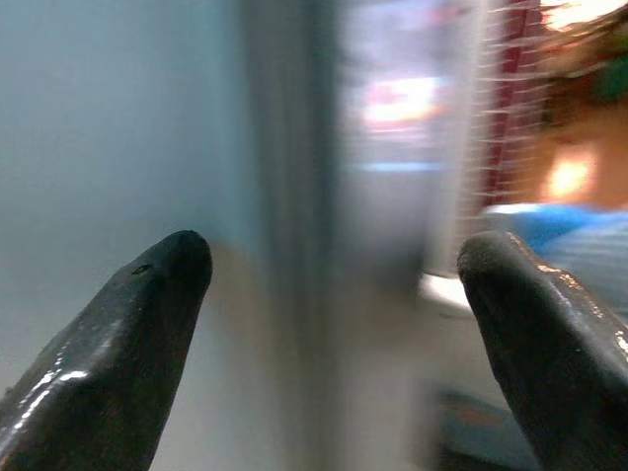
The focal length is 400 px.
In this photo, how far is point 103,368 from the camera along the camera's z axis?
2.24 inches

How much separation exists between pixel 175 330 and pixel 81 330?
20mm

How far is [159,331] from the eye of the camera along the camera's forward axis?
7.0 centimetres

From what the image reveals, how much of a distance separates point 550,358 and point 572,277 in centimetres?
1.7

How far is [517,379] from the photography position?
0.075 meters

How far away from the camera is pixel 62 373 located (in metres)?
0.055

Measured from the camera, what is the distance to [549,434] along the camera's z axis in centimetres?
6.8

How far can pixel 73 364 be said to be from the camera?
0.056 metres

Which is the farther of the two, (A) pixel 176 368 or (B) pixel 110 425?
(A) pixel 176 368

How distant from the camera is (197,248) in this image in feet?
0.306

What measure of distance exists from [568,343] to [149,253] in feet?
0.253

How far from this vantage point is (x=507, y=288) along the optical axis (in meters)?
0.079

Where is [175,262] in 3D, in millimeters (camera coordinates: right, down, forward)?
(-28, 5, 80)

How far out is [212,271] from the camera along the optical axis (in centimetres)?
10.2

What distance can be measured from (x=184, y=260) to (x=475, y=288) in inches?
2.62

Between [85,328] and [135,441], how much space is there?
0.068 feet

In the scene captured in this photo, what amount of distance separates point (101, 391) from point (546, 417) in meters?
0.072

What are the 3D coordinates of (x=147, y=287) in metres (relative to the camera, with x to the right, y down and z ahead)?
(-0.029, 0.009, 0.069)

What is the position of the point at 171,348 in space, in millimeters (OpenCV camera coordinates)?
(-28, 22, 76)
